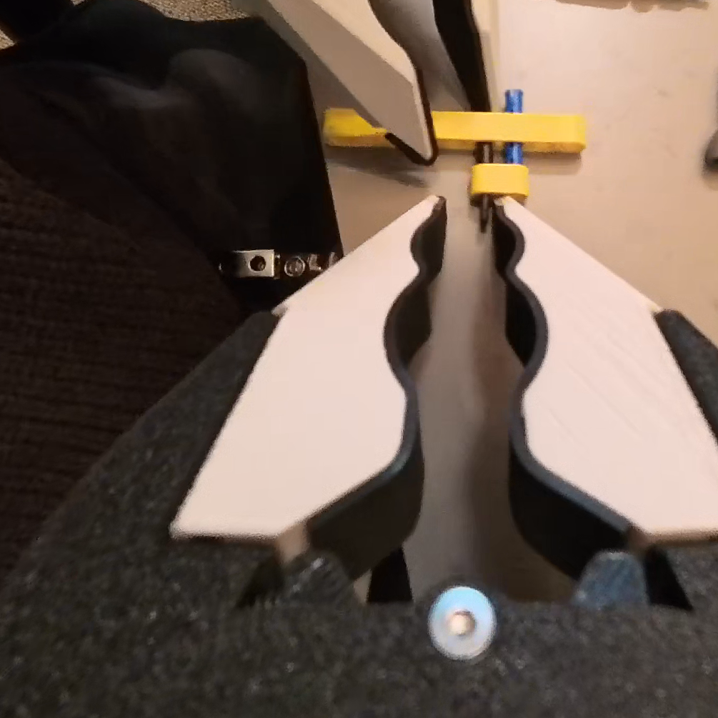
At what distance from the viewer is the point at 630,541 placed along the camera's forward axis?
64 mm

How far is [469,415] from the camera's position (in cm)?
14.7

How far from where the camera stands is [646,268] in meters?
0.14

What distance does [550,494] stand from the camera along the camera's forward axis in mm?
71

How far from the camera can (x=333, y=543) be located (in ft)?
0.24

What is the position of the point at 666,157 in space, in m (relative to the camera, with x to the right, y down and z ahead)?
(0.086, -0.056, 0.140)

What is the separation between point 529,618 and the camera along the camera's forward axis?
0.06 meters

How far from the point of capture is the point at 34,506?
0.579 ft

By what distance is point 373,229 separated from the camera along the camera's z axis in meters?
0.15

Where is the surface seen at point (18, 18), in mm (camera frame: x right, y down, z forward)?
(-186, -196, 344)

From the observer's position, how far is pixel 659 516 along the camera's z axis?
0.06 meters
